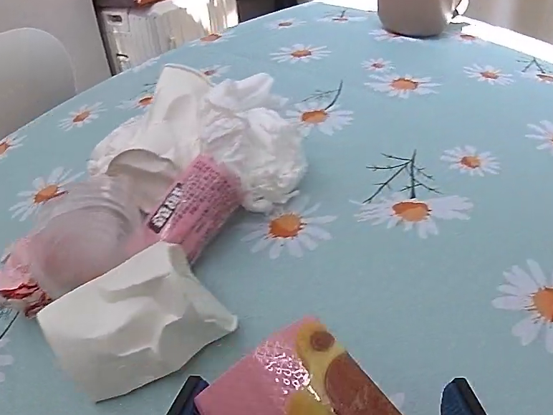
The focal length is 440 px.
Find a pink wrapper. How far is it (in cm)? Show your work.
Pixel: (192, 197)
Endpoints: (170, 192), (219, 231)
Span in the image = sqrt((219 - 170)^2 + (231 - 192)^2) = 63 px
Actual span: about 3.3 cm
Depth = focal length * actual span / span in the image = 440 * 3.3 / 63 = 23.0 cm
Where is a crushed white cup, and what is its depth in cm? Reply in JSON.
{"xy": [131, 325], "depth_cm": 16.9}
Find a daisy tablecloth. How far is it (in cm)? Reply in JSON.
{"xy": [398, 296], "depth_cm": 21.8}
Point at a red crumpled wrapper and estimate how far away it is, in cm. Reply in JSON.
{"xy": [9, 290], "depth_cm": 18.3}
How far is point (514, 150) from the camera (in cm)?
30.8
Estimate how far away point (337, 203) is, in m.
0.268
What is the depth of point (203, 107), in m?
0.231
